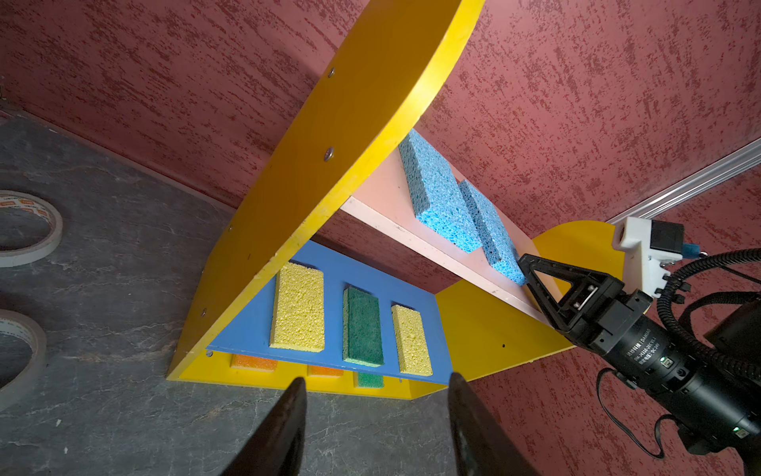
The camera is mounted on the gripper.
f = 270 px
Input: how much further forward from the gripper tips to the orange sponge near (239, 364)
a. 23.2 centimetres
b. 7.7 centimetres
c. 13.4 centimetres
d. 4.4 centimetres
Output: a.
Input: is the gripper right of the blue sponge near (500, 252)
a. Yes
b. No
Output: b.
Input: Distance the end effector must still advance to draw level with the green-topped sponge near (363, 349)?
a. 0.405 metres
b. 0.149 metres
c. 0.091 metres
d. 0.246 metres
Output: d.
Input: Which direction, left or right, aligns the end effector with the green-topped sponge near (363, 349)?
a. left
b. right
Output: a.
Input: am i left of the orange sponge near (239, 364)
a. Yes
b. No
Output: b.
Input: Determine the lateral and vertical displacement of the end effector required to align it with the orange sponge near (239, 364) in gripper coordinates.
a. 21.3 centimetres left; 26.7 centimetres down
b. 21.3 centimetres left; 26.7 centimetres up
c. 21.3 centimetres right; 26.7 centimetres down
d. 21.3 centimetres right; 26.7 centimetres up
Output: a.
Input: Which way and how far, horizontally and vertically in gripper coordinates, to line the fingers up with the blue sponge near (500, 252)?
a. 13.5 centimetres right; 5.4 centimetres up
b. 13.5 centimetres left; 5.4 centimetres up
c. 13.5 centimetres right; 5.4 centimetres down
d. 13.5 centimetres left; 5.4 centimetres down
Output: c.
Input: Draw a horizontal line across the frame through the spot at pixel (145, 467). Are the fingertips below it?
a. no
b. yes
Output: a.
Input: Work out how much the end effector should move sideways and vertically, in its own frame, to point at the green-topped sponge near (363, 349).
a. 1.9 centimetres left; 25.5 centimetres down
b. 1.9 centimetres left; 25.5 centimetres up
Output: a.
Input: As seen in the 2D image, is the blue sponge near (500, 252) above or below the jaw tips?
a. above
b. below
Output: a.
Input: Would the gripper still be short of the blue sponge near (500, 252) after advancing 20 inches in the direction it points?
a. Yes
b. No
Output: b.
